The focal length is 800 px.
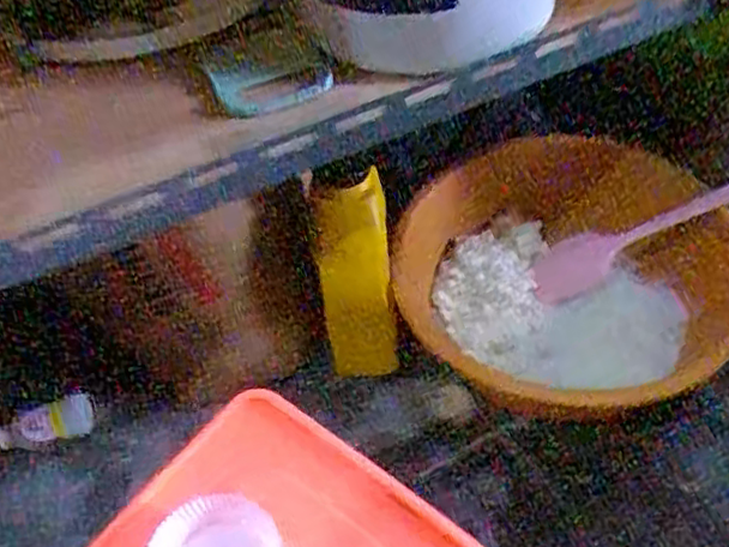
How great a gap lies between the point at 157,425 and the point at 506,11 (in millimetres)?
458

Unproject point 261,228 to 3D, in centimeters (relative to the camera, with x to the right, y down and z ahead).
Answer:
(-7.5, -3.3, 58.2)

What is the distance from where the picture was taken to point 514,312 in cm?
70.8

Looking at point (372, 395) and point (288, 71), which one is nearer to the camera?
point (288, 71)

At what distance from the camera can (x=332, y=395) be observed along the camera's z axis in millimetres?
728

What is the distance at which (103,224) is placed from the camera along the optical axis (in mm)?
493

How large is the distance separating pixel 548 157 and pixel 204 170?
0.315 meters

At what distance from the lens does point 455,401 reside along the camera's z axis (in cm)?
70.8

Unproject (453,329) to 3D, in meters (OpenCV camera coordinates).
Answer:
(0.079, 0.049, 0.705)

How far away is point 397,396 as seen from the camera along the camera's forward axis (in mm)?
720

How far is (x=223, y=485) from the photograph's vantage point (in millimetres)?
438

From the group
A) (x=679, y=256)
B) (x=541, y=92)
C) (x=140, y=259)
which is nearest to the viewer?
(x=140, y=259)

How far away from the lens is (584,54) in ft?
1.913

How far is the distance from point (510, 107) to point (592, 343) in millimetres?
221

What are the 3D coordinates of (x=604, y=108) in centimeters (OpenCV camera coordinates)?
(19.5, -13.3, 64.4)

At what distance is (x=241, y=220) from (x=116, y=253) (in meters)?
0.087

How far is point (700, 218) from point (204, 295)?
1.343 ft

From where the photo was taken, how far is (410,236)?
28.25 inches

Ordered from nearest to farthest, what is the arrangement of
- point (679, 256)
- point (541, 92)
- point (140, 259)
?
point (140, 259) < point (541, 92) < point (679, 256)

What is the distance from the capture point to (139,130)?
0.609 m

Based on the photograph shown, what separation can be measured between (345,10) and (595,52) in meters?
0.202

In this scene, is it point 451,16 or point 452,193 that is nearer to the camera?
point 451,16

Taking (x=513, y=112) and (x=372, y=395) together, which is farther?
(x=372, y=395)
